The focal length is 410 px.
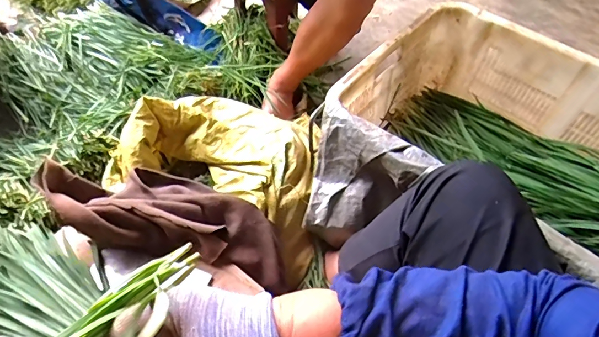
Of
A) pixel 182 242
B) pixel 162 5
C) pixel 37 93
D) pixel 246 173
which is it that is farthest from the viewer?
pixel 162 5

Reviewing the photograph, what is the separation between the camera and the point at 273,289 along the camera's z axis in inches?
25.35

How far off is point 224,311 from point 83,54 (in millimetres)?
1088

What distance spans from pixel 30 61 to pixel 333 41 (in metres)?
0.82

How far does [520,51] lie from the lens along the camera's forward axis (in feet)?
2.88

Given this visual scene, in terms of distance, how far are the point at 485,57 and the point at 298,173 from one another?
52.9 centimetres

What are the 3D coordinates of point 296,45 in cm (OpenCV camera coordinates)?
(-0.7, -30.3, 100.2)

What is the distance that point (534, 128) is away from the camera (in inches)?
39.11

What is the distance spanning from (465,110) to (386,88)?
24.3 cm

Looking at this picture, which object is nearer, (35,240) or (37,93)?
(35,240)

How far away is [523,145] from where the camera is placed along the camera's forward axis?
0.93m

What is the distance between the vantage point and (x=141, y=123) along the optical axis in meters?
0.74

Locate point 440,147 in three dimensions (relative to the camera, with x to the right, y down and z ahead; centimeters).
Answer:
(30.7, -4.5, 88.6)

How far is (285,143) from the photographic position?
810 millimetres

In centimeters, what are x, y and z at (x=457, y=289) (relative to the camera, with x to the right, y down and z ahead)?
(12.4, 9.5, 31.9)

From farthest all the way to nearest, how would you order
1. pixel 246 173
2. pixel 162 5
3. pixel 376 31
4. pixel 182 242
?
pixel 376 31, pixel 162 5, pixel 246 173, pixel 182 242

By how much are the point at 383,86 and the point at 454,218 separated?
494 mm

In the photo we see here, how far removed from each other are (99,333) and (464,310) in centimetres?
26.7

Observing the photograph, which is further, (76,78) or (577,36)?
(577,36)

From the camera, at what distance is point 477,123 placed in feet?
3.22

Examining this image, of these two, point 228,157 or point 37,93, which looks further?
point 37,93

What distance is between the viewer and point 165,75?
113.4cm

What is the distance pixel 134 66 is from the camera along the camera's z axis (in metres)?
1.13
